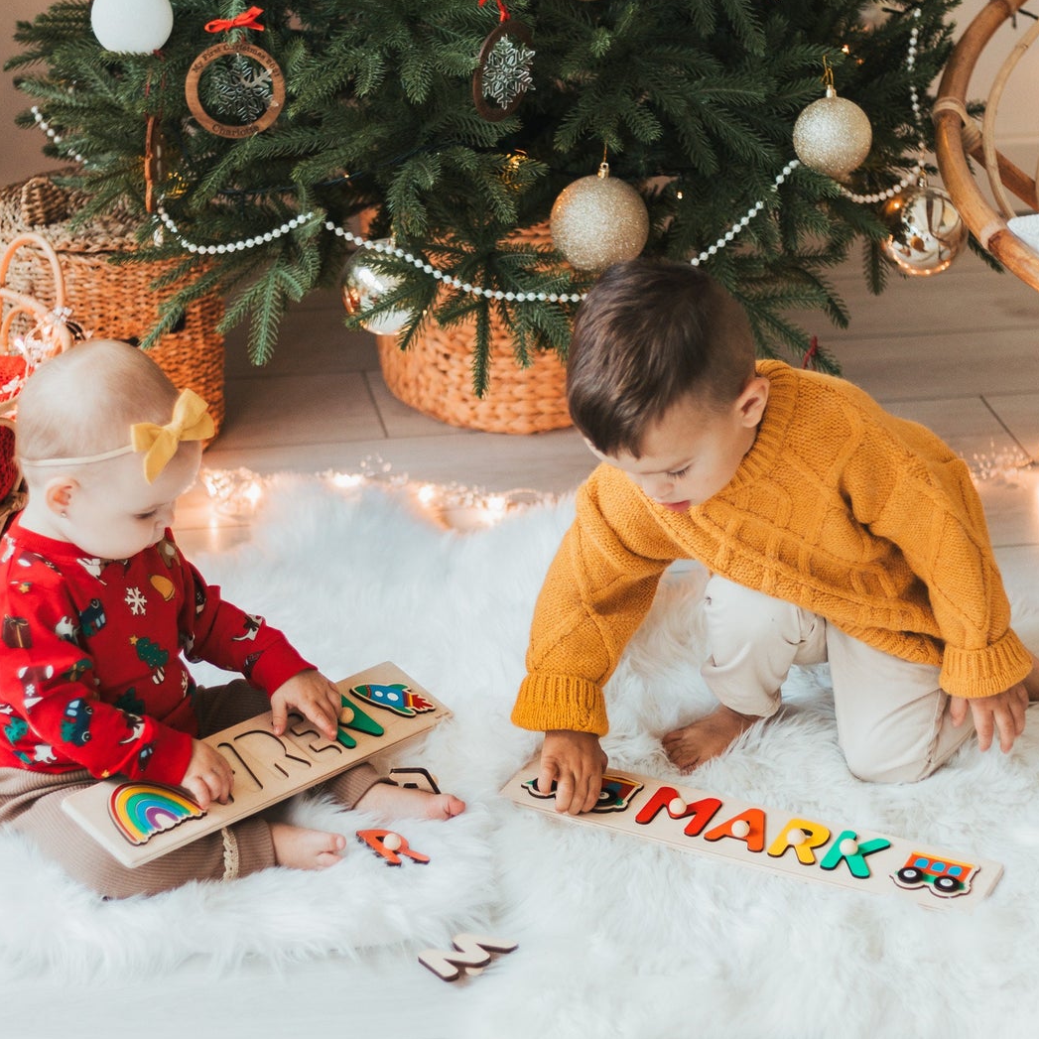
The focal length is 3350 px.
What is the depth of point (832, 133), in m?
3.507
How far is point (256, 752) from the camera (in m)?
3.147
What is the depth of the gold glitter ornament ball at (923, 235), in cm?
365.1
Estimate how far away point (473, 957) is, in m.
3.054
